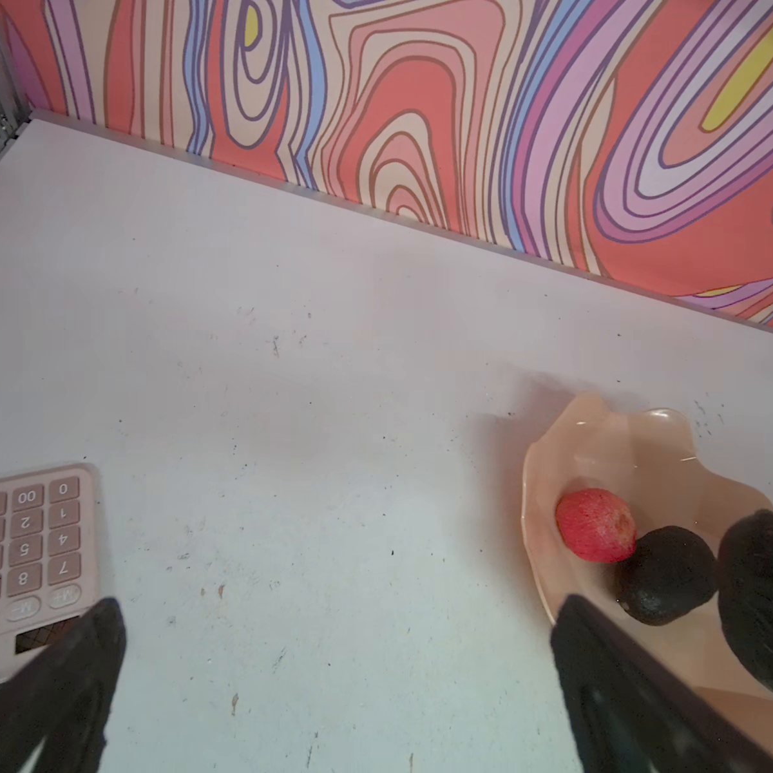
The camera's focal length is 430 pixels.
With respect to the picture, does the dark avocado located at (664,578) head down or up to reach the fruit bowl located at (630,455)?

Up.

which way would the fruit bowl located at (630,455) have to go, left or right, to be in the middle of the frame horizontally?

Left.

